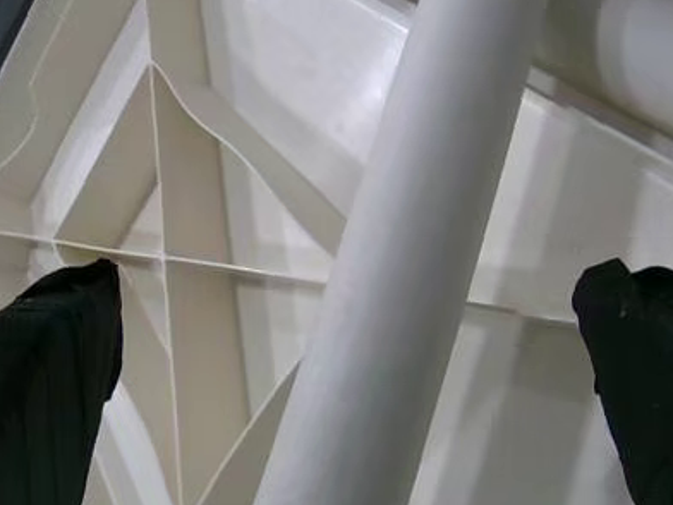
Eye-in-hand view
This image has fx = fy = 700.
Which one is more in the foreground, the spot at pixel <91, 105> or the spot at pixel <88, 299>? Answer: The spot at pixel <88, 299>.
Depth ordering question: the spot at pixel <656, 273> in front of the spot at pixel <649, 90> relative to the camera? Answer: Yes.
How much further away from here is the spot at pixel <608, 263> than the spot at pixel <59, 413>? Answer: Approximately 2.4 cm.
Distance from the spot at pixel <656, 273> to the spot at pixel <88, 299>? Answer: Approximately 7.5 cm.
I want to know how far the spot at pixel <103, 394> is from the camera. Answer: Approximately 9.7 cm.
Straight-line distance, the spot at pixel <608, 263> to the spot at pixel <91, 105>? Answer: Approximately 31.3 cm.
